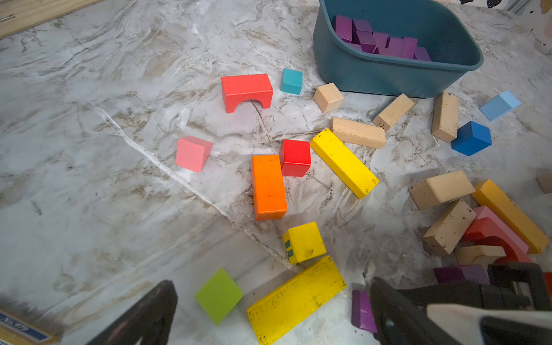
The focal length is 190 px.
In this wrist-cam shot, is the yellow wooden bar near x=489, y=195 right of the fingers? Yes
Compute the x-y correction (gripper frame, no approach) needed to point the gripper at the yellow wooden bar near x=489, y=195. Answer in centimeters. Right by 27.8cm; down by 4.3cm
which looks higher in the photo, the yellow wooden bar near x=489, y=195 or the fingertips The yellow wooden bar near x=489, y=195
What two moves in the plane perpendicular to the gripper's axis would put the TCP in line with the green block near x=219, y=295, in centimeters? Left by 4.4cm; down by 6.5cm
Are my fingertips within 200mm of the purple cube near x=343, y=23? No
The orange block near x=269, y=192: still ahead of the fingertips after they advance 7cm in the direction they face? Yes
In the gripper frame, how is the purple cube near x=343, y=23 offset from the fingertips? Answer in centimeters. Right by 11.4cm; up by 15.4cm; forward by 31.9cm
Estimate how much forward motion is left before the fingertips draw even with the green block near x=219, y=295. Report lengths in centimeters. Roughly 4.0cm
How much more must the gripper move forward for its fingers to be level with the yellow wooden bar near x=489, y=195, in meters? Roughly 0.150m
